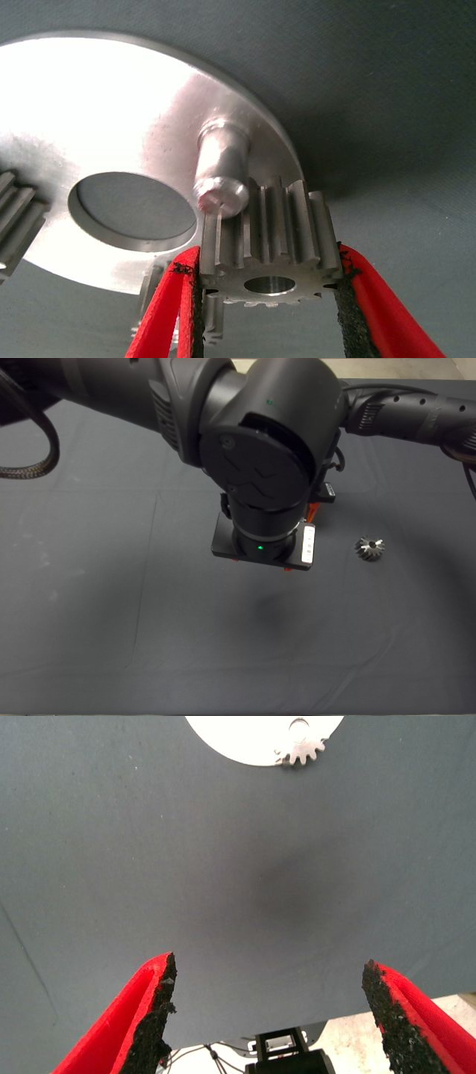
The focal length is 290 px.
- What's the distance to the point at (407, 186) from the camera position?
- 11.0 cm
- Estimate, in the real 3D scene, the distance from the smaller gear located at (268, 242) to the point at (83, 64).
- 6.8 cm
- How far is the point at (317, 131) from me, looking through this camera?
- 9.4 cm
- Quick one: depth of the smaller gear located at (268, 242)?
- 7.6 cm
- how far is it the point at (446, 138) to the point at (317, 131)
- 4.5 cm
